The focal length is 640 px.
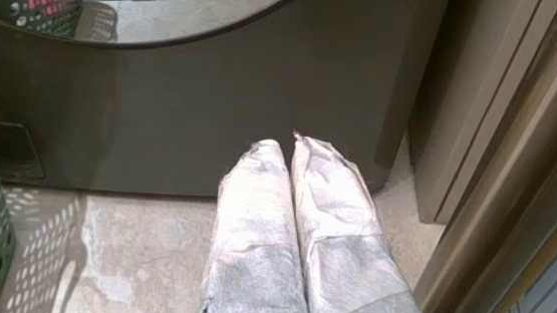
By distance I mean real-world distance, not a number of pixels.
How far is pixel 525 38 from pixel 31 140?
580 mm

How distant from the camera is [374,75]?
70.4cm

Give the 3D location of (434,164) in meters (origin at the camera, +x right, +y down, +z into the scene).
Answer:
(0.200, 0.010, 0.844)

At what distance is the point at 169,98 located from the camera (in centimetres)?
71.9

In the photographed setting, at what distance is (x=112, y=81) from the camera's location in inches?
27.53

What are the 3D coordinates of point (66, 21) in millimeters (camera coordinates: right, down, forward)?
(-206, -131, 613)

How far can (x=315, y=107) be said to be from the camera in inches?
29.03

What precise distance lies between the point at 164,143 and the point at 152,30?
0.199 meters

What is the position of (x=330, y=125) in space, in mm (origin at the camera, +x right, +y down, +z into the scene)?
(59, -38, 765)

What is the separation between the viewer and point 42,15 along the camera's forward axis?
1.994ft

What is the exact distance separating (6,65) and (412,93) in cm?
45.8

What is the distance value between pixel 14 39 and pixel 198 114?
214 mm

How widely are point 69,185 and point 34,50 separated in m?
0.264

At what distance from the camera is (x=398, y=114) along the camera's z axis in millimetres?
777

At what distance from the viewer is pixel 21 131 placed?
0.783 metres

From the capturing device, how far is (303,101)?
726 millimetres

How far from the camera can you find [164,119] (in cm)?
75.0

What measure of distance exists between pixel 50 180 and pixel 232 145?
277 mm
